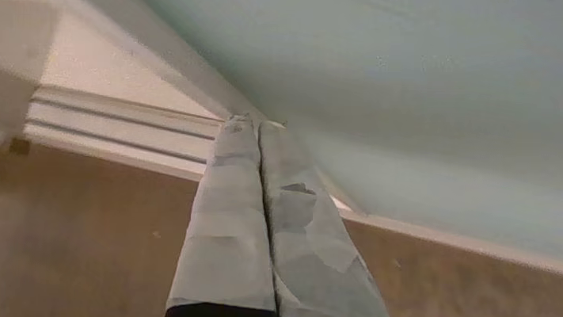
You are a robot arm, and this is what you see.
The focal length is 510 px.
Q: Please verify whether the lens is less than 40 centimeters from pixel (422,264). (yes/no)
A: No
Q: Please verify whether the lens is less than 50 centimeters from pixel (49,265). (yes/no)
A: No
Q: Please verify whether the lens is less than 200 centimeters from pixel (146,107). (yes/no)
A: Yes
